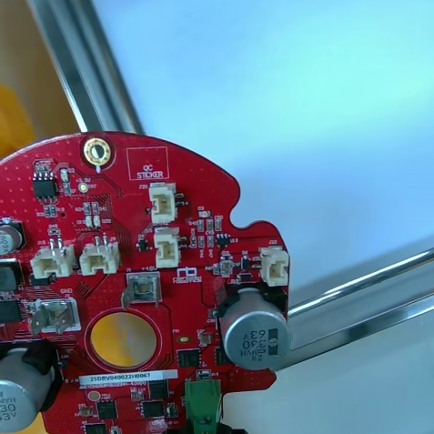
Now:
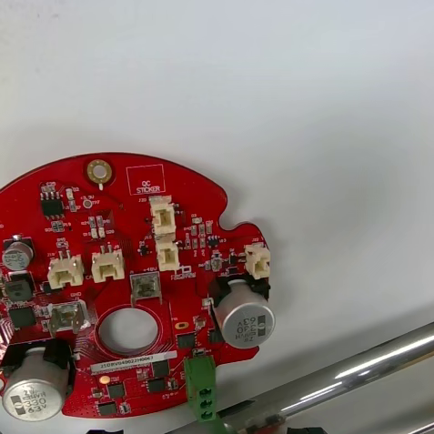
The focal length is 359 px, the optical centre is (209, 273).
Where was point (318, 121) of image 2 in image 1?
[382, 125]
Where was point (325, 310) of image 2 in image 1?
[385, 231]
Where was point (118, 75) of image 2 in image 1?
[284, 106]
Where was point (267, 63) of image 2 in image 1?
[357, 96]
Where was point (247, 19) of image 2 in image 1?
[347, 75]
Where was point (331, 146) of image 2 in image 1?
[389, 137]
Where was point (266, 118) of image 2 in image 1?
[355, 124]
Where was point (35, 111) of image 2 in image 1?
[244, 125]
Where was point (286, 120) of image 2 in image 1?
[365, 125]
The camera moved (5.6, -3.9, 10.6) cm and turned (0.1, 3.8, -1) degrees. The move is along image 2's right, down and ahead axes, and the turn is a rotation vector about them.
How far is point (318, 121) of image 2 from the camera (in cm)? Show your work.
In image 1: (382, 125)
Lens distortion: small
Without the rotation = (382, 125) rotated by (-0.1, -3.8, 1) degrees = (356, 133)
Parallax in x = 356 - 318 = 38 px
Pixels from centre = 356 - 209 = 147 px
Depth = (focal length * move right - pixels from centre * move ahead) / parallax = (359 * 5.6 - 147 * 10.6) / 38 = (2010.4 - 1558.2) / 38 = 452.2 / 38 = 11.9 cm
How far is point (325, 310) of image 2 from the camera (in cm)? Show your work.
In image 1: (385, 231)
Lens distortion: small
Without the rotation = (385, 231) rotated by (-0.1, -3.8, 1) degrees = (357, 236)
Parallax in y = 236 - 310 = -74 px
Pixels from centre = 236 - 273 = -37 px
Depth = (focal length * move down - pixels from centre * move ahead) / parallax = (359 * (-3.9) - (-37) * 10.6) / (-74) = (-1400.1 - (-392.2)) / (-74) = -1007.9 / (-74) = 13.6 cm
